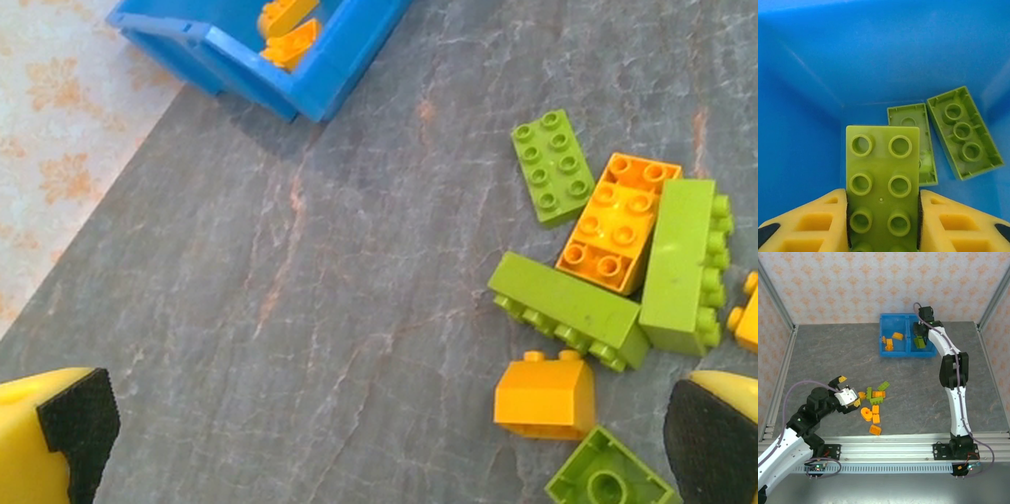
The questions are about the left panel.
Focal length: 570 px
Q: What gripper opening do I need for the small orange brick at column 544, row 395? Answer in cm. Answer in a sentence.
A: The width across the small orange brick at column 544, row 395 works out to 4.2 centimetres.
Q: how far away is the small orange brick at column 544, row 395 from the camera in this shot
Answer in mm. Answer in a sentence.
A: The z-distance from the camera to the small orange brick at column 544, row 395 is 219 millimetres.
